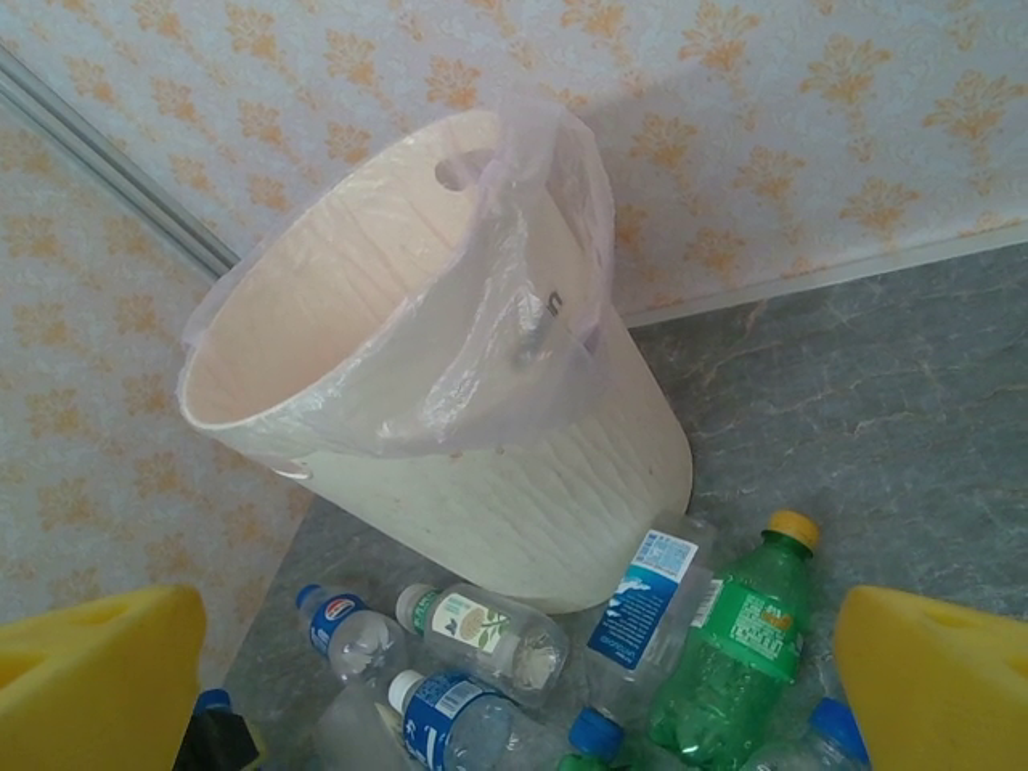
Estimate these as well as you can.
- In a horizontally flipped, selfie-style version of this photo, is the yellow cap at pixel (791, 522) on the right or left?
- Left.
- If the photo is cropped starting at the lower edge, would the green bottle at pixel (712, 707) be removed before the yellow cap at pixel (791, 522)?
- Yes.
